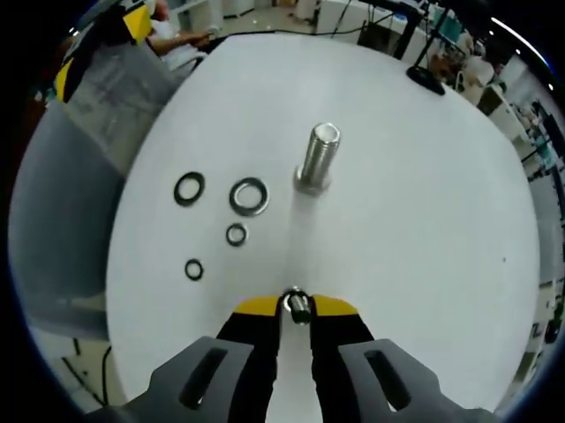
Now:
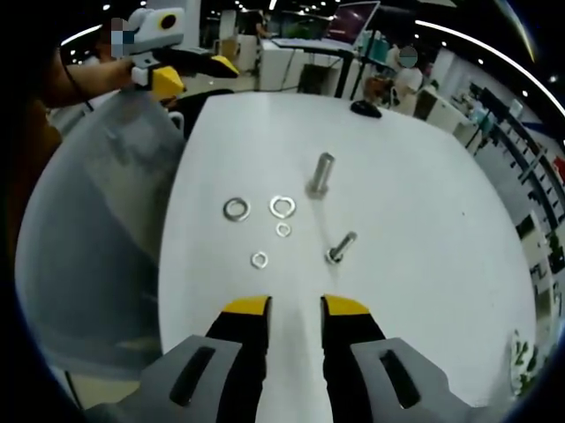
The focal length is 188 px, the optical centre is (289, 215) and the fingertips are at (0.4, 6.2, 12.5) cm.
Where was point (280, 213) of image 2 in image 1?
[243, 204]
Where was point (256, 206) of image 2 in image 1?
[215, 189]
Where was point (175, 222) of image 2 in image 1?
[131, 195]
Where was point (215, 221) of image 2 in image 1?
[164, 202]
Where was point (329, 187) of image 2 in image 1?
[332, 180]
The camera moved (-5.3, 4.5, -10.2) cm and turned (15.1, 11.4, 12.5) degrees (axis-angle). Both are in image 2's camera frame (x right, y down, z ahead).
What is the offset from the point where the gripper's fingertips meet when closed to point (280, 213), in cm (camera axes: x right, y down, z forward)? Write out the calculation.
In image 1: (243, 204)
Lens distortion: small
With the camera's turn undone = (243, 204) rotated by (-15.1, -11.4, -12.5) degrees = (203, 271)
Shift in x = 203 - 280 = -77 px
Pixels from centre = 203 - 289 = -86 px
Depth = (focal length * move right - pixels from centre * move ahead) / shift = (188 * (-5.3) - (-86) * (-10.2)) / (-77) = (-996.4 - 877.2) / (-77) = -1873.6 / (-77) = 24.3 cm
Right of the camera = (x - centre x) * depth / focal length = (280 - 289) * 24.3 / 188 = -1.2 cm
Down from the camera = (y - centre y) * depth / focal length = (213 - 215) * 24.3 / 188 = -0.3 cm
Offset = (right, down, depth) - fingertips = (-1.2, -0.3, 24.3) - (0.4, 6.2, 12.5) = (-1.6, -6.5, 11.8) cm
Between the fingers? no
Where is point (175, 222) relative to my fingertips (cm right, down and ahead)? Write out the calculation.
In image 1: (131, 195)
Lens distortion: too large to triangulate
Depth by eye: about 21.3 cm
Right of the camera: about -14.9 cm
Down from the camera: about 1.0 cm
Offset = (right, down, depth) - fingertips = (-14.9, 1.0, 21.3) - (0.4, 6.2, 12.5) = (-15.3, -5.2, 8.8) cm
Between the fingers? no
